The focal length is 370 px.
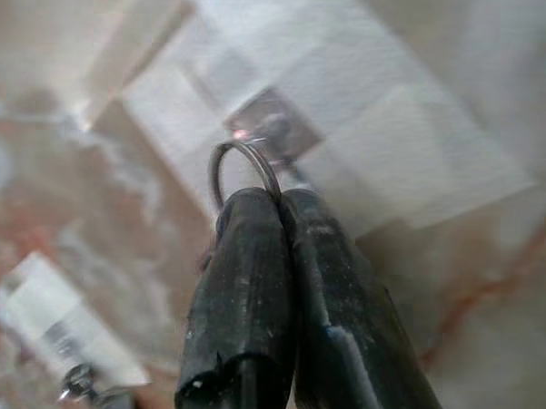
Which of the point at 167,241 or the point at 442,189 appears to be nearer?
the point at 442,189

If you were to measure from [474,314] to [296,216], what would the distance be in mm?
68

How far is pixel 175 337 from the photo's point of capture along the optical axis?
189 millimetres

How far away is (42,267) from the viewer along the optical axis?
0.226 metres

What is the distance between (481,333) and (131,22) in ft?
0.516

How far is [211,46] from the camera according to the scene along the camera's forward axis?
0.386 ft

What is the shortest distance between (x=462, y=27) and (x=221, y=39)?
0.069m

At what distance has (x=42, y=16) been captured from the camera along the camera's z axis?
0.146 meters

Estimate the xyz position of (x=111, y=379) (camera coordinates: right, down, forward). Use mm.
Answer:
(-106, 114, 237)

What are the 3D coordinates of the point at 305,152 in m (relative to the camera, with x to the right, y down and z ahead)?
(0.010, -0.017, 0.118)

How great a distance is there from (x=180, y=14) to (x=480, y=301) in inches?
5.17

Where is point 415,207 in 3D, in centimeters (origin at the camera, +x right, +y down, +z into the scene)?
(4.2, 0.1, 10.9)

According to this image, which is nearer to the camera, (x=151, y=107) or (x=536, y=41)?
(x=536, y=41)

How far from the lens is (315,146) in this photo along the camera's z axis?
4.54 inches

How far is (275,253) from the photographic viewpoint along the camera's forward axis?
0.217 ft

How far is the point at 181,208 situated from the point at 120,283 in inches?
2.87

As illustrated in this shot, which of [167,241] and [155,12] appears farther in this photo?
[167,241]

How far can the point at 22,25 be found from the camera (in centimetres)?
15.4

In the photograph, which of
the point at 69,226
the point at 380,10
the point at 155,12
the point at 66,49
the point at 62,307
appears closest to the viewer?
the point at 380,10

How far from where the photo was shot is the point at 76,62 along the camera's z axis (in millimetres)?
148

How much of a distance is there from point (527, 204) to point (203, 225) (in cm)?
11.0

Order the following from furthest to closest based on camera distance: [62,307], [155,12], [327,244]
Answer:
[62,307], [155,12], [327,244]

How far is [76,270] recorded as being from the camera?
8.24 inches
